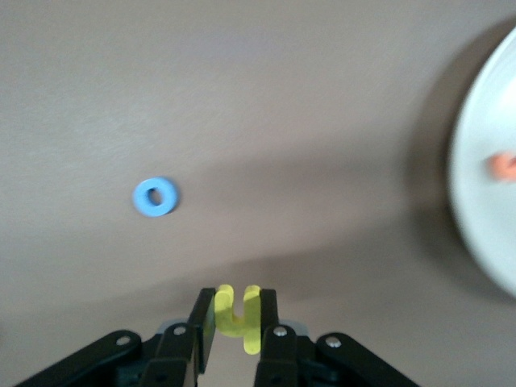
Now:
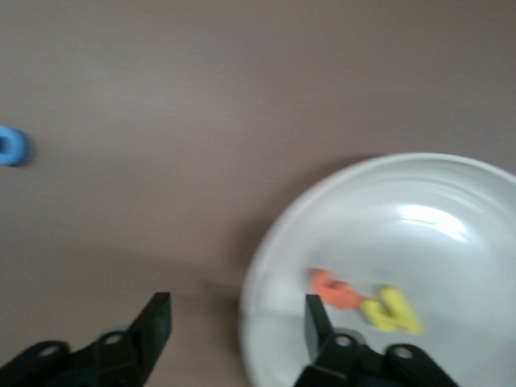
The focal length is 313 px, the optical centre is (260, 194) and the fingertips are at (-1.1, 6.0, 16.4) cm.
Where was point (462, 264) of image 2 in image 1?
out of view
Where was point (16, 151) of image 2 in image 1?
[169, 196]
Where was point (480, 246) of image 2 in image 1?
out of view
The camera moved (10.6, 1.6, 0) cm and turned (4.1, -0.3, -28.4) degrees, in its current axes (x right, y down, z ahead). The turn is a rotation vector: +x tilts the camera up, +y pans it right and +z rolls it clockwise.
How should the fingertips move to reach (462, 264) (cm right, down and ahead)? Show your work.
In image 1: out of view, so can't triangulate
Depth by eye ≈ 19.3 cm
Right of the camera ≈ 12.6 cm
Down from the camera ≈ 4.4 cm
Offset = (right, down, depth) − fingertips = (12.6, 4.4, 19.3) − (-1.1, 6.0, 16.4) = (13.7, -1.6, 2.9) cm
Between the fingers? no
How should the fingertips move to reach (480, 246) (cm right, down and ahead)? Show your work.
In image 1: out of view, so can't triangulate
Depth by eye ≈ 19.0 cm
Right of the camera ≈ 13.6 cm
Down from the camera ≈ 3.2 cm
Offset = (right, down, depth) − fingertips = (13.6, 3.2, 19.0) − (-1.1, 6.0, 16.4) = (14.7, -2.8, 2.6) cm
Between the fingers? no
